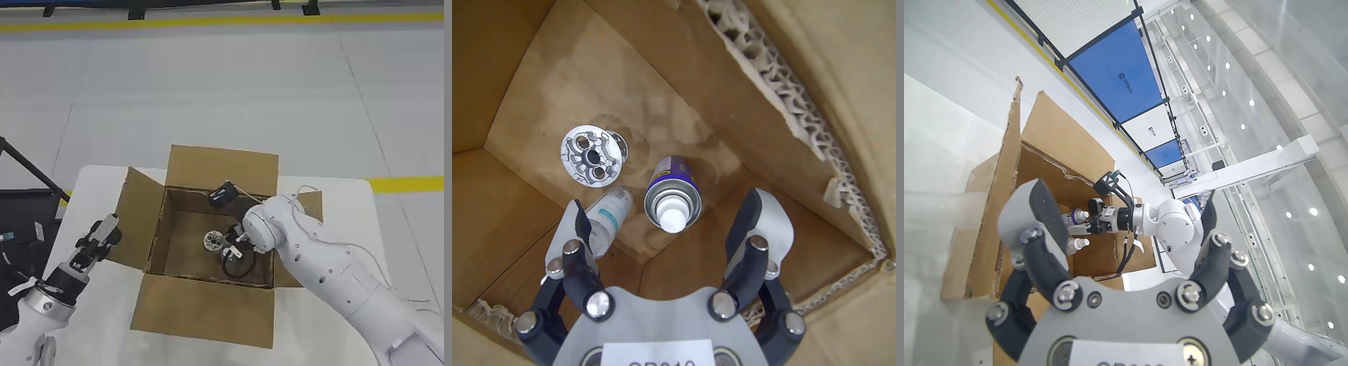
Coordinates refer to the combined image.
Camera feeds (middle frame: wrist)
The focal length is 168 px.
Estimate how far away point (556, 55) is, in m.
0.170
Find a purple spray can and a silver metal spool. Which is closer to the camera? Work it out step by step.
Purple spray can: pixel (674, 189), depth ≈ 11.2 cm
Silver metal spool: pixel (592, 156), depth ≈ 16.3 cm
Compare the depths: 11.2 < 16.3
Closer to the camera: purple spray can
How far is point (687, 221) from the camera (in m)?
0.108
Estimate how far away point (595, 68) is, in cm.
17.4
